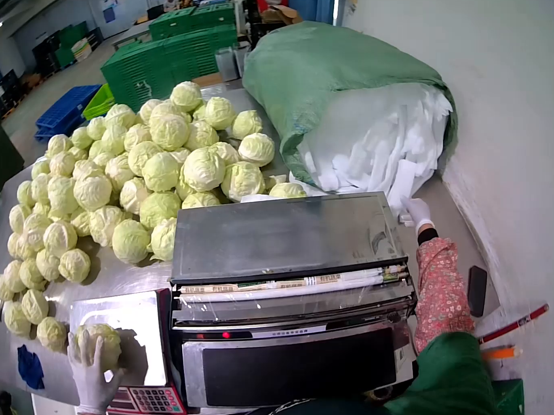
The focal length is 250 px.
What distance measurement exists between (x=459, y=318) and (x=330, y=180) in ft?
1.588

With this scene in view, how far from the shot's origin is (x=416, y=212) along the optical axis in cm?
51.8

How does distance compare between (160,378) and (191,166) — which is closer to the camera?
(160,378)

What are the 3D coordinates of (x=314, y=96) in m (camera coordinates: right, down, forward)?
(0.087, -0.260, 0.531)

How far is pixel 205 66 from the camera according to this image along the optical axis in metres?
1.727

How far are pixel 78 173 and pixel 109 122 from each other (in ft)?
0.822

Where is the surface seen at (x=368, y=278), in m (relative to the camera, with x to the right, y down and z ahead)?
(0.177, 0.134, 0.440)

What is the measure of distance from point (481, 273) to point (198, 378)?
842 millimetres

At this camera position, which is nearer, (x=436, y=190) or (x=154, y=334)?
(x=154, y=334)

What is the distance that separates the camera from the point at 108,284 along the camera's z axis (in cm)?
59.6

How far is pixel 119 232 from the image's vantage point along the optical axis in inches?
22.08

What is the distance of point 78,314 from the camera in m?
0.435

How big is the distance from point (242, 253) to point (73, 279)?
0.567m

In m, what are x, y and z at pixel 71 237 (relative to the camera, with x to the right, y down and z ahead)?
(-0.639, 0.078, 0.568)

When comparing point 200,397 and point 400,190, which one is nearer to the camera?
point 200,397

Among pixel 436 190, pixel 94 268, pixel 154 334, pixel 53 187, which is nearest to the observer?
pixel 154 334

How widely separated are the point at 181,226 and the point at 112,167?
1.218 ft

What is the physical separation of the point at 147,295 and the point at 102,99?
8.253 ft

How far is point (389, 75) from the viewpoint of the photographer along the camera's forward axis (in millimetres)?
504

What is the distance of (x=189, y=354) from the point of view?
0.416 m

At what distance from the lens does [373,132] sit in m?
0.615

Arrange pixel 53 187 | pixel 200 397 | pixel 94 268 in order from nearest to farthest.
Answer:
pixel 200 397, pixel 53 187, pixel 94 268

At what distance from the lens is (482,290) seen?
21.01 inches
